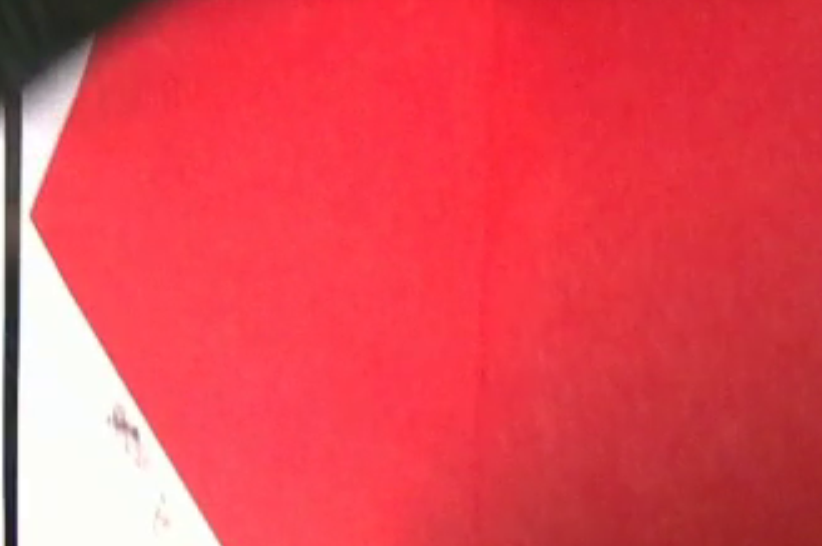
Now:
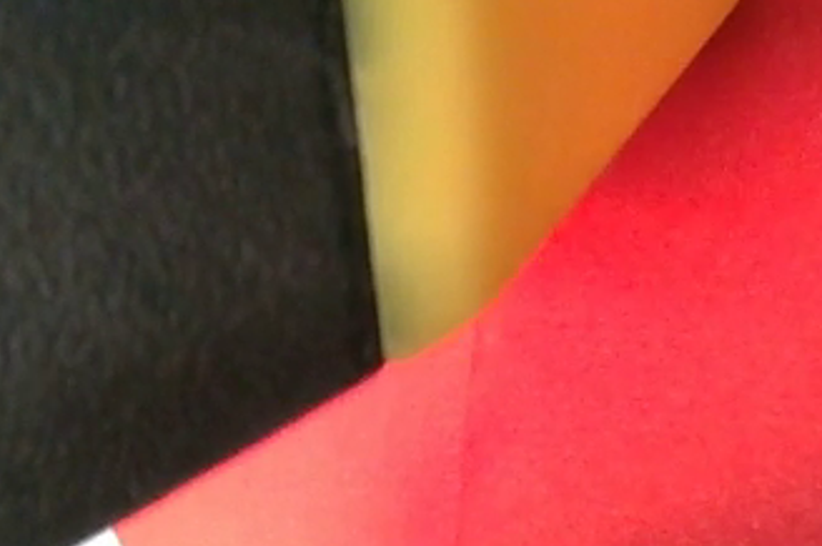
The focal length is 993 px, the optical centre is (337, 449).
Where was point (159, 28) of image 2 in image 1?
out of view
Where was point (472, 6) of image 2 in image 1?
out of view
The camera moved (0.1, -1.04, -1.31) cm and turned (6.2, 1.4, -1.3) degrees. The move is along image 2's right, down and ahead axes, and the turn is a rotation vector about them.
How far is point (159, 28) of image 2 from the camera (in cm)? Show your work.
Same point in image 1: out of view, so can't triangulate
Depth by eye ≈ 3.5 cm
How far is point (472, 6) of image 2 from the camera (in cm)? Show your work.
Same point in image 1: out of view, so can't triangulate
Depth by eye ≈ 3.7 cm
